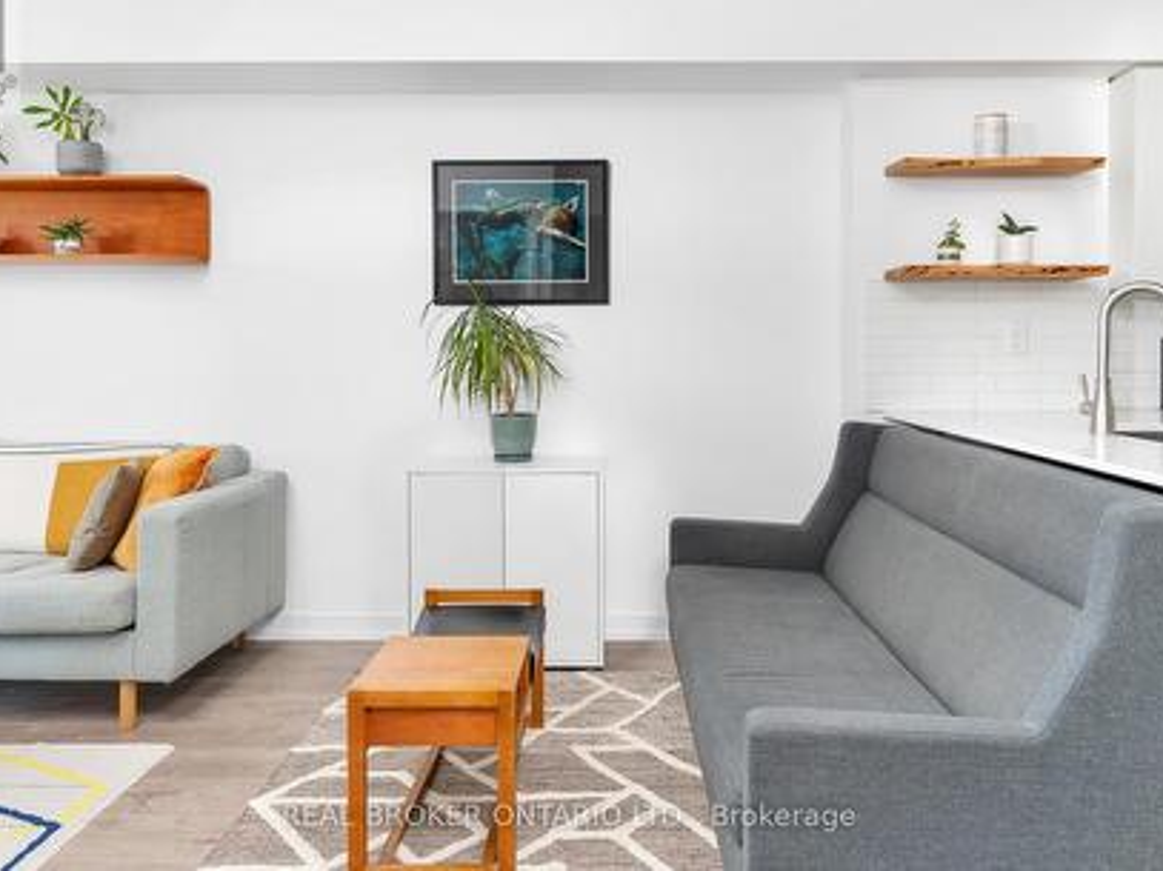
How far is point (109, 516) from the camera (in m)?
3.520
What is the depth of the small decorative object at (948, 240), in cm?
403.9
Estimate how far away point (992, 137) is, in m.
3.965
